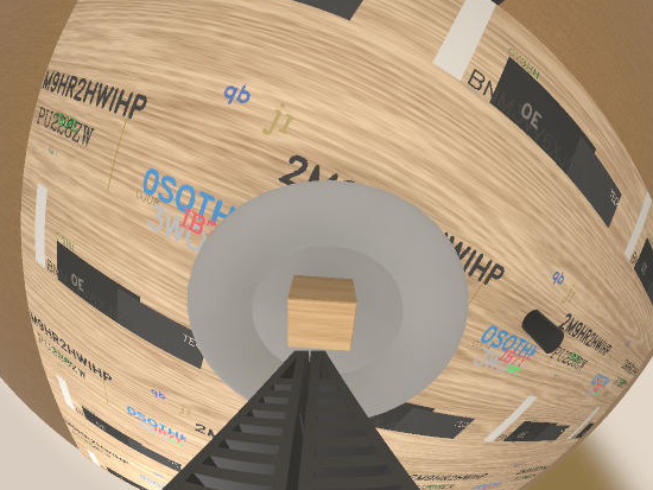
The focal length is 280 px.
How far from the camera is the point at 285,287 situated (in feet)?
0.488

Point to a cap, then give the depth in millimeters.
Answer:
(543,331), 138 millimeters

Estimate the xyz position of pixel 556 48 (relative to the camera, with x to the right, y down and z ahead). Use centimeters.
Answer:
(110.0, -98.3, 75.2)

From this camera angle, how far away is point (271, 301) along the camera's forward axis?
151 mm

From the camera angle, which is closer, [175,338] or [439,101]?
[439,101]

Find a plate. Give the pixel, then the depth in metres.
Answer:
[340,245], 0.140 metres

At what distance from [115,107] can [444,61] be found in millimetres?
193

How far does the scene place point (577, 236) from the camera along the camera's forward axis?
14.1 centimetres

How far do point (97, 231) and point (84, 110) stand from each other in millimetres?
85

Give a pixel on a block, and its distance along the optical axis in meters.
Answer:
[321,312], 0.122 meters

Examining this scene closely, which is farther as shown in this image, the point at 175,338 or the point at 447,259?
the point at 175,338

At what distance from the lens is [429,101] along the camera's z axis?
4.80 inches

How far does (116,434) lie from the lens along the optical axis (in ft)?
0.729

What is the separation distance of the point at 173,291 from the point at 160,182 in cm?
6.8

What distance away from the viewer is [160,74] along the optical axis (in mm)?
116

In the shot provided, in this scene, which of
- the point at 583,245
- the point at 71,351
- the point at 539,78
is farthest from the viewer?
the point at 71,351

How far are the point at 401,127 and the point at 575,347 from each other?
0.846 ft

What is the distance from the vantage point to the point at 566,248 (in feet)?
0.474

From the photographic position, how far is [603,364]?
0.187 metres

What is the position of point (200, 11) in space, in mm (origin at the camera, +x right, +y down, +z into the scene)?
(-73, -133, 105)
